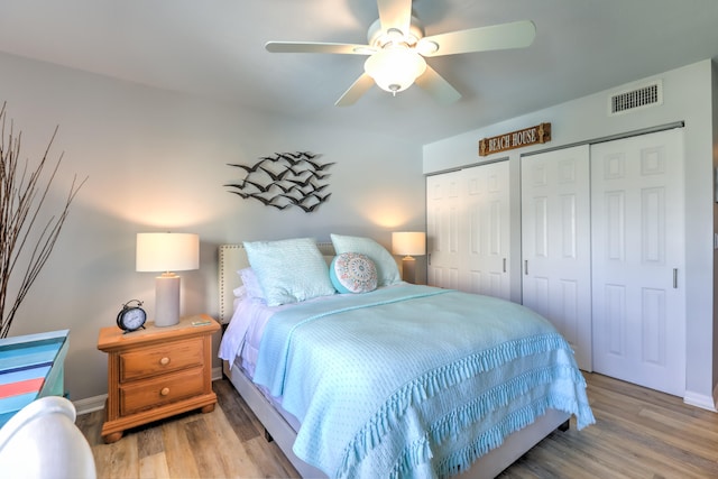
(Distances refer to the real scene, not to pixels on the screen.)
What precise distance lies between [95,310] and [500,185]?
3666mm

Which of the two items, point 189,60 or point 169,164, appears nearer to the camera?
point 189,60

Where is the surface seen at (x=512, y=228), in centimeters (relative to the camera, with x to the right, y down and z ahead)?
(156, -11, 318)

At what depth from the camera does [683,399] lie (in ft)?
7.27

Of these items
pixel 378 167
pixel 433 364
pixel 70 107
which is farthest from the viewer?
pixel 378 167

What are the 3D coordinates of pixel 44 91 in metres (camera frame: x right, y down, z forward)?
(-2.05, -0.96, 2.04)

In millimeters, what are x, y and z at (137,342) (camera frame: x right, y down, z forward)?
(-1306, 608, 1846)

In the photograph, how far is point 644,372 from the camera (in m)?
2.43

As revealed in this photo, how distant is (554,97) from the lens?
2.64m

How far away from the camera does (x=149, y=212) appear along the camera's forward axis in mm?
2359

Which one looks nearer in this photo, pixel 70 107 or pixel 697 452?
pixel 697 452

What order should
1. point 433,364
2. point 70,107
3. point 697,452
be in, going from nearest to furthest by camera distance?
point 433,364 < point 697,452 < point 70,107

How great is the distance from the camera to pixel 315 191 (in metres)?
3.17

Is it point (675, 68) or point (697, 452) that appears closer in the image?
point (697, 452)

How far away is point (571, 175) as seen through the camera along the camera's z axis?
9.14 feet

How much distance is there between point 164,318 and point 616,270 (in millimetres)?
3443

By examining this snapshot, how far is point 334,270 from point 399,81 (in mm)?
1407

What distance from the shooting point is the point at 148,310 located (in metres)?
2.36

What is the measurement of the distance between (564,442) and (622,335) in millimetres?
1278

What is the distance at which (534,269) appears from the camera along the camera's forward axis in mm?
3039

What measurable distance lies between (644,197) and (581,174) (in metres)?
0.48

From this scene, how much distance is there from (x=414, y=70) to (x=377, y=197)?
2.17 metres

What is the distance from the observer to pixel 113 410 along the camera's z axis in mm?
1796
